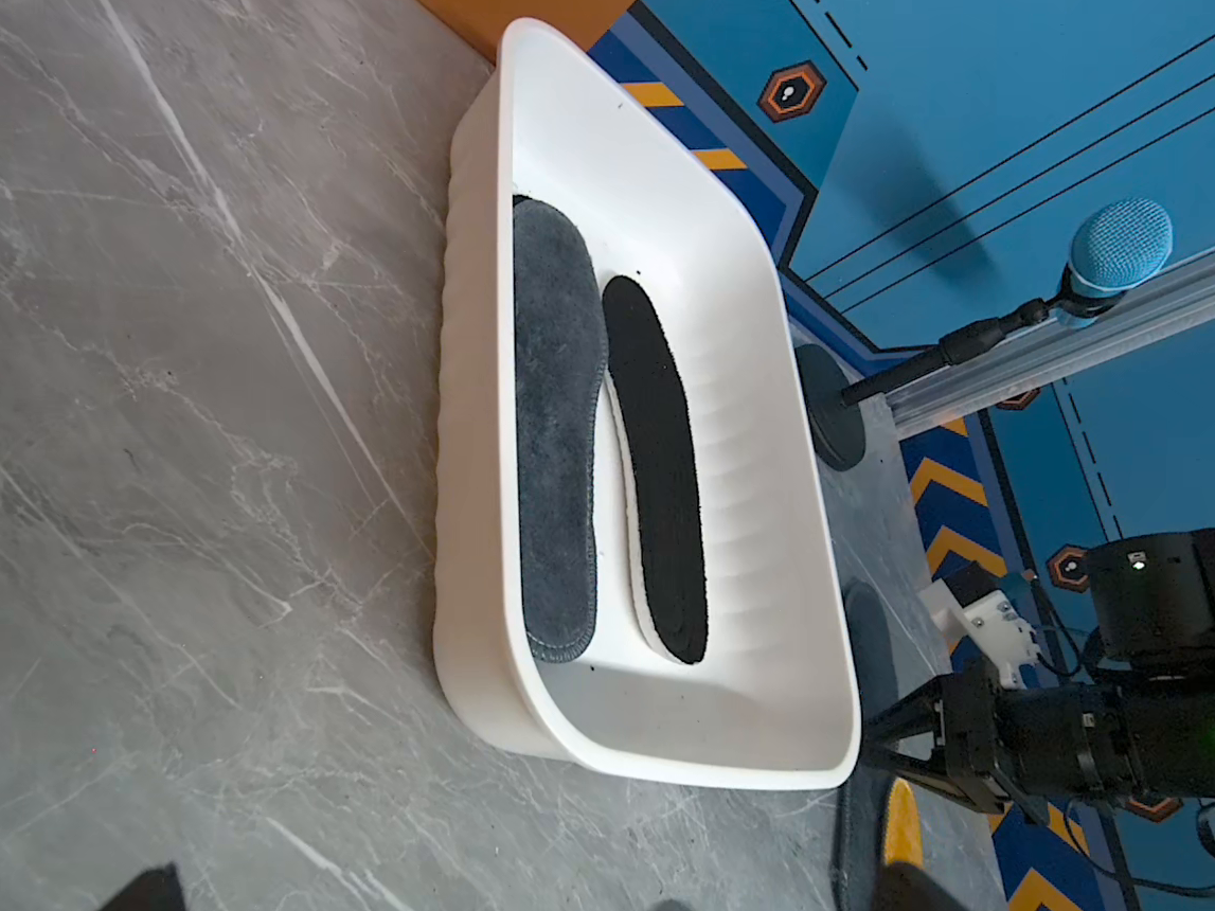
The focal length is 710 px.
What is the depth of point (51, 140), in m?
0.251
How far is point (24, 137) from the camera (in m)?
0.245
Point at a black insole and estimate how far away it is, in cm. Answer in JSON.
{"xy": [651, 400], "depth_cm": 43.5}
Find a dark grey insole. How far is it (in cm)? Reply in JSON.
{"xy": [559, 321], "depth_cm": 38.6}
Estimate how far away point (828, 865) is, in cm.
44.0
